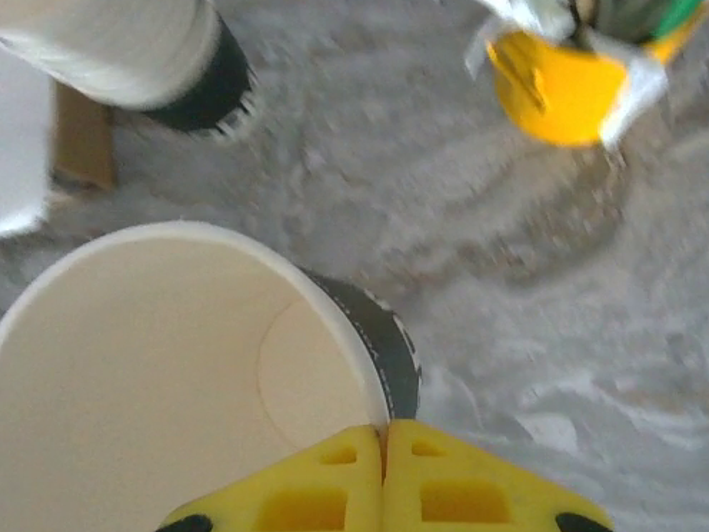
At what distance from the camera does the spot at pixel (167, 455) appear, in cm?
15.0

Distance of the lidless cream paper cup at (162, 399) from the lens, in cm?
15.1

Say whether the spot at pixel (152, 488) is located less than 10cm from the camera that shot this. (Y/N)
N

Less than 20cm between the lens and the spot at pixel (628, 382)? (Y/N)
N

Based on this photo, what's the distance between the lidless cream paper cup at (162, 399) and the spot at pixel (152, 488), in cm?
2.2

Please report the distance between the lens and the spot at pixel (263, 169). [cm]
37.7

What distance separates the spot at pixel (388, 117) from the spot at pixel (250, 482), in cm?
31.7

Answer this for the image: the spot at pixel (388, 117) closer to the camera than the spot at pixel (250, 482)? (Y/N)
N

